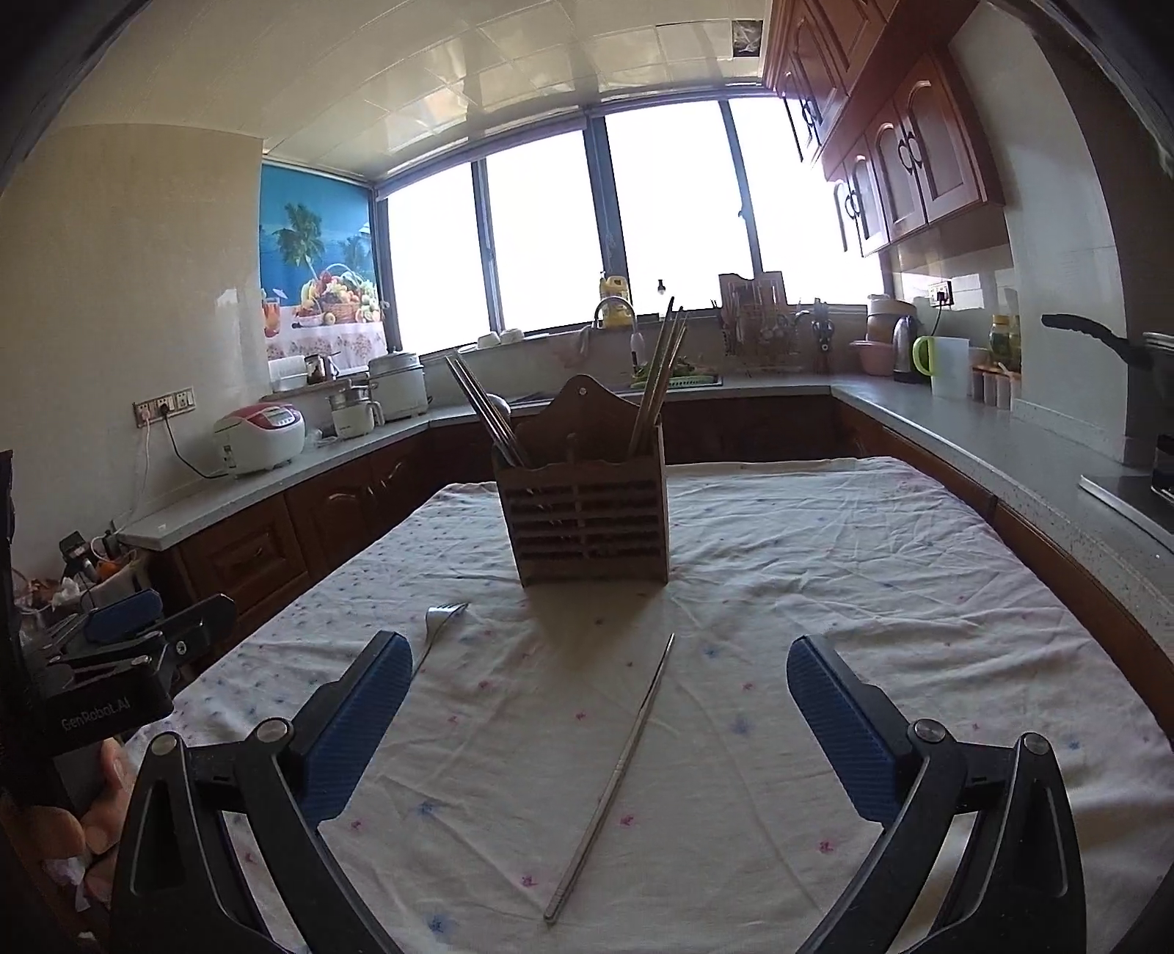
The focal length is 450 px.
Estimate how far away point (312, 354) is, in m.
1.746
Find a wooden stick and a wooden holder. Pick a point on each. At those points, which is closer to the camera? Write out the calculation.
Wooden stick: pixel (613, 783), depth ≈ 20.2 cm
Wooden holder: pixel (588, 514), depth ≈ 39.1 cm
Depths: 20.2 < 39.1
Answer: wooden stick
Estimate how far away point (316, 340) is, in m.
1.757
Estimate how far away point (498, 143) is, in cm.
178.8
